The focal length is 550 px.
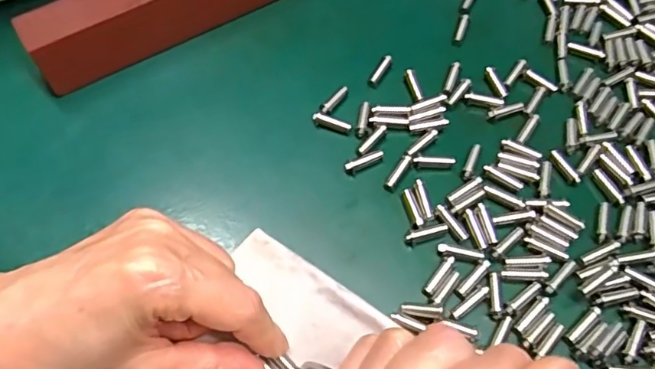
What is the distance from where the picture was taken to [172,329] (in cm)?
21.7

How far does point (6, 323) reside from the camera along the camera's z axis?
186mm

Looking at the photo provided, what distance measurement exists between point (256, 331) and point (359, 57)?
0.175 metres

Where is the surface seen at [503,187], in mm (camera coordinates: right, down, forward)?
(88, 1, 277)

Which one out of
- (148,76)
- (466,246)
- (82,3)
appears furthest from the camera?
(148,76)

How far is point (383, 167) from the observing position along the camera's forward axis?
28.9 cm

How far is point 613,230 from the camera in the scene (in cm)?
26.4

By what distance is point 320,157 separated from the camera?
11.38 inches

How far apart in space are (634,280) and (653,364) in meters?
0.037

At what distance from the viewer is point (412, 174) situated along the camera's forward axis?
0.284 metres

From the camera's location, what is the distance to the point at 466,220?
267 millimetres

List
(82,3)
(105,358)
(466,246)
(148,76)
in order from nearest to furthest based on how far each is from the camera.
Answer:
1. (105,358)
2. (466,246)
3. (82,3)
4. (148,76)

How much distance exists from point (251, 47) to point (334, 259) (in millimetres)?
141

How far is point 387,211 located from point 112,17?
174 millimetres

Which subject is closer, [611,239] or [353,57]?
[611,239]

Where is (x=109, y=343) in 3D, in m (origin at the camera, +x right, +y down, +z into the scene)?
(-0.074, 0.054, 0.186)

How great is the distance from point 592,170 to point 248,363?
0.638 feet

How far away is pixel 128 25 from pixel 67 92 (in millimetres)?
52

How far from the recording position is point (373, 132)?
29.1 centimetres

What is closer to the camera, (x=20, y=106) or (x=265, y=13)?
(x=20, y=106)

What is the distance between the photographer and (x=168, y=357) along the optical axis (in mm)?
207

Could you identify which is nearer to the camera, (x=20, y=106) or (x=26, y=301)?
(x=26, y=301)

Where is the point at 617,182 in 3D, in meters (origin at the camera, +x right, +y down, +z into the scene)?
(0.147, -0.001, 0.279)
